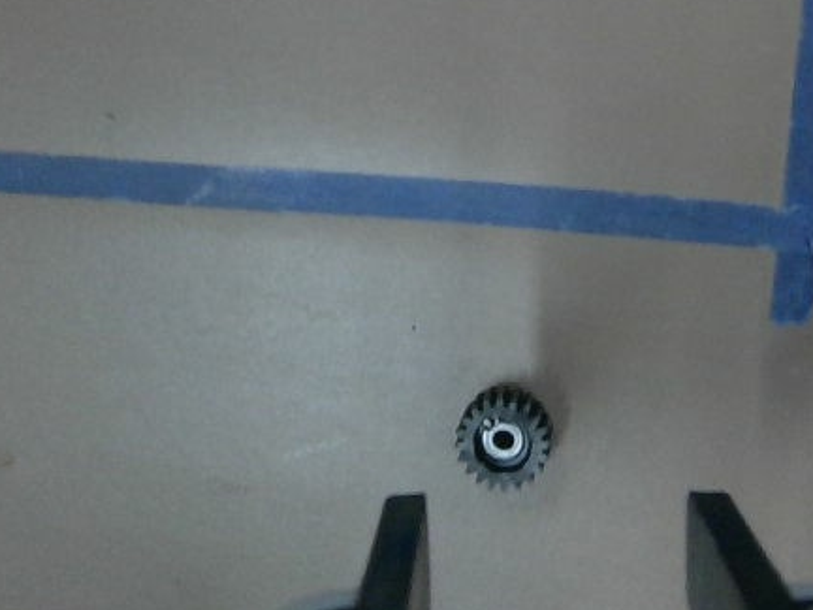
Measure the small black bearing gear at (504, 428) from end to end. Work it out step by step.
Real size ≈ 2.5 cm
Edges: (504, 386), (504, 486)
Apparent size = 486 − 386 = 100 px
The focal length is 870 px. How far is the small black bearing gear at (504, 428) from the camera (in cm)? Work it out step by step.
Depth = focal length × real size / apparent size = 870 × 2.5 / 100 = 21.8 cm
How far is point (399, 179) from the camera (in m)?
0.209
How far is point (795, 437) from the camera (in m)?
0.205
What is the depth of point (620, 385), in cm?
20.9
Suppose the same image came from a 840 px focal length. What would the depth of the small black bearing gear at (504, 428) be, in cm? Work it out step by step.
Depth = focal length × real size / apparent size = 840 × 2.5 / 100 = 21.0 cm
